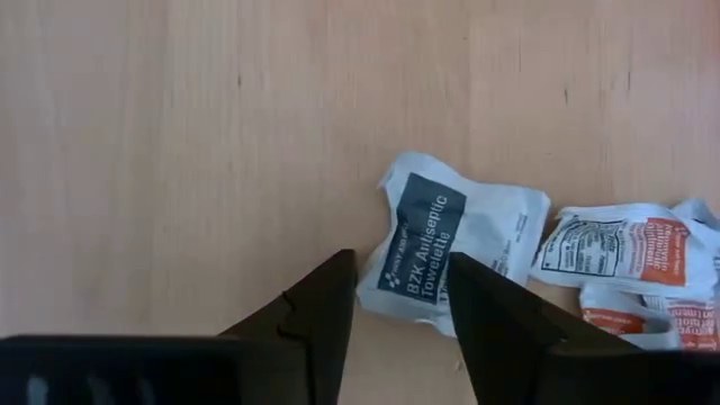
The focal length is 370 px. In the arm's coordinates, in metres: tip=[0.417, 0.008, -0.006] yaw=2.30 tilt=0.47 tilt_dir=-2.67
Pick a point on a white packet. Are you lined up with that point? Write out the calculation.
White packet: pixel (468, 217)
Going straight down, the gripper lands at: (396, 270)
Error right in the image ≈ 0.021 m
Error up in the image ≈ 0.016 m
Image right, in the arm's axes = (cos(yaw), sin(yaw)) = (cos(2.30), sin(2.30)) = (-0.666, 0.746)
Image up, in the arm's axes = (-sin(yaw), cos(yaw)) = (-0.746, -0.666)
Move = error right × image right + error up × image up = 0.021 × (-0.666, 0.746) + 0.016 × (-0.746, -0.666) = (-0.026, 0.005) m
New position = tip + move = (0.417, 0.008) + (-0.026, 0.005) = (0.391, 0.013) m
Length of the move = √((-0.026)² + 0.005²) = 0.026 m
Lined up (within 0.02 m)? 0.026 ≥ 0.02, so no
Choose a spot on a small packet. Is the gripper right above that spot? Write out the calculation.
Small packet: pixel (636, 248)
Going straight down, the gripper lands at: (396, 270)
Error right in the image ≈ 0.075 m
Error up in the image ≈ 0.006 m
Image right, in the arm's axes = (cos(yaw), sin(yaw)) = (cos(2.30), sin(2.30)) = (-0.666, 0.746)
Image up, in the arm's axes = (-sin(yaw), cos(yaw)) = (-0.746, -0.666)
Move = error right × image right + error up × image up = 0.075 × (-0.666, 0.746) + 0.006 × (-0.746, -0.666) = (-0.054, 0.052) m
New position = tip + move = (0.417, 0.008) + (-0.054, 0.052) = (0.363, 0.060) m
Length of the move = √((-0.054)² + 0.052²) = 0.075 m
Lined up (within 0.02 m)? 0.075 ≥ 0.02, so no
